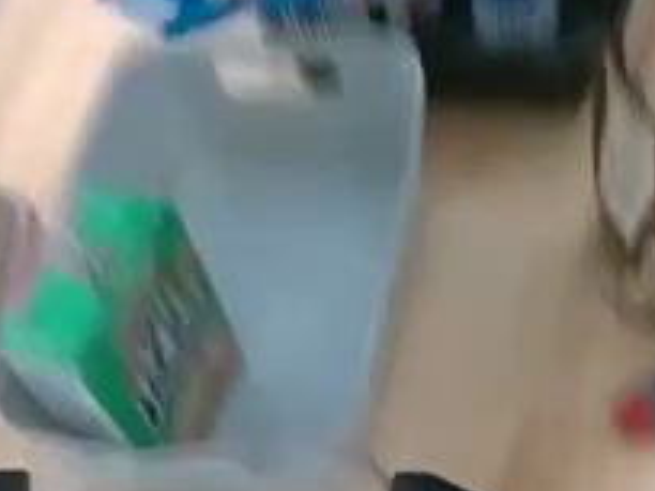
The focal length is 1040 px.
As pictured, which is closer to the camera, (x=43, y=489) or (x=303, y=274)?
(x=43, y=489)

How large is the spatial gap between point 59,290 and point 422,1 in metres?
0.252

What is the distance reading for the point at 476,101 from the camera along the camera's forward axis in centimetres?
51.2

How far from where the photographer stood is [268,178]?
514mm

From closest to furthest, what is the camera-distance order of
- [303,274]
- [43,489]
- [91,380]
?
1. [91,380]
2. [43,489]
3. [303,274]

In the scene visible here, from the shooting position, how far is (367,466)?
42.8 cm

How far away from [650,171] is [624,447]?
0.352 feet

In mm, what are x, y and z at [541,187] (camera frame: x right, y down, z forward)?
(91, -24, 490)

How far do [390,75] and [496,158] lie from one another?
70mm

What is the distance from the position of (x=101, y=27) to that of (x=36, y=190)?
0.379ft

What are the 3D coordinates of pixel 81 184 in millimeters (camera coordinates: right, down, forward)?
(-101, -25, 420)

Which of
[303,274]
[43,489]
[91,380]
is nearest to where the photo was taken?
[91,380]

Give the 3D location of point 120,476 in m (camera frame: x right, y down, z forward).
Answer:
(-0.079, 0.089, 0.389)

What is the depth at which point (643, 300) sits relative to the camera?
1.409ft

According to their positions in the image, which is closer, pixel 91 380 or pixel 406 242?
pixel 91 380

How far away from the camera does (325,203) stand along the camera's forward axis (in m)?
0.500

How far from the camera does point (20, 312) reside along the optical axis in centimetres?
34.4

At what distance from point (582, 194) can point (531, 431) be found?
0.115 meters

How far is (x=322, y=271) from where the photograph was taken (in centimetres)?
48.0

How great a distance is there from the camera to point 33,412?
1.241 ft

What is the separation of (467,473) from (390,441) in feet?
0.107

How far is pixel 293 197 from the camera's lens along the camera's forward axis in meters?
0.504

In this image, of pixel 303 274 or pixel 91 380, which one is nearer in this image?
pixel 91 380
